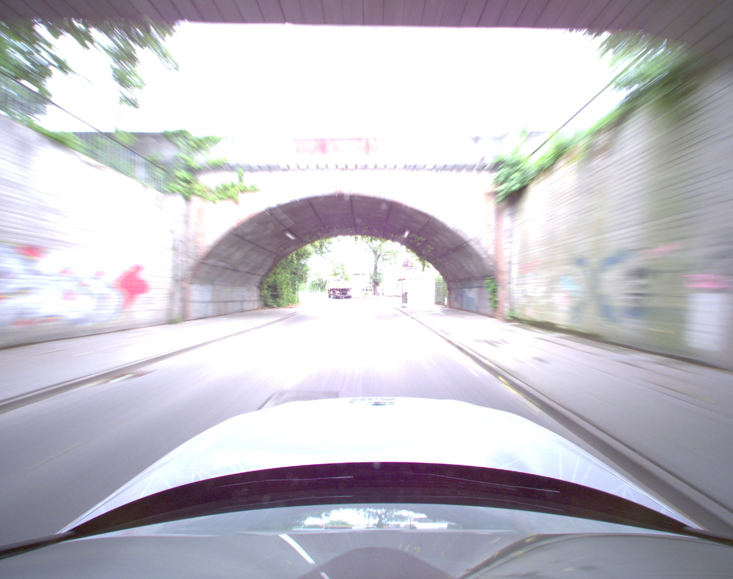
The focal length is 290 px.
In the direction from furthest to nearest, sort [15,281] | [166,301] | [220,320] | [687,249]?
[220,320], [166,301], [15,281], [687,249]

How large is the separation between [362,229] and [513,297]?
10.6 metres

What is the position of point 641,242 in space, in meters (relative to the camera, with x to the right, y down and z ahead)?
(5.94, -1.01, 6.15)

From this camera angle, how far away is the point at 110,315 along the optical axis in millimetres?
9429

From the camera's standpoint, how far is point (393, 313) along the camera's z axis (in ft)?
57.6

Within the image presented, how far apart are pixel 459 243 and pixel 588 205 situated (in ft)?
19.2

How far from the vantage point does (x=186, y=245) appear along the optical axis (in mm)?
12789

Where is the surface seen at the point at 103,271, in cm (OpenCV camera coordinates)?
(-844, -59, 927)

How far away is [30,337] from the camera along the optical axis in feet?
23.8

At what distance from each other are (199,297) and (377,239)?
481 inches

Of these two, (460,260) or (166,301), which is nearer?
(166,301)

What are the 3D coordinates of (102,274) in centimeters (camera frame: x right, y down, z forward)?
(-843, -47, 924)

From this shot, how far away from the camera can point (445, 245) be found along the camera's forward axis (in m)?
15.0

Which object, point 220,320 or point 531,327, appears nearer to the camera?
point 531,327

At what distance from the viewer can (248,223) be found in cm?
1324

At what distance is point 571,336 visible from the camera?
7884mm

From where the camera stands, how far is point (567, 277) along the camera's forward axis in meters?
8.47

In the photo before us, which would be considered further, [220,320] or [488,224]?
[220,320]

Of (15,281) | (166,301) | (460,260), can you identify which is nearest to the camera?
(15,281)

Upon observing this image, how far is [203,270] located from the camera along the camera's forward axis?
13.5 metres

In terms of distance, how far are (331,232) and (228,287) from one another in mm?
7331

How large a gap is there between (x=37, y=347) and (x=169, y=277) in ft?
17.9

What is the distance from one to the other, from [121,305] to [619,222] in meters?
14.8
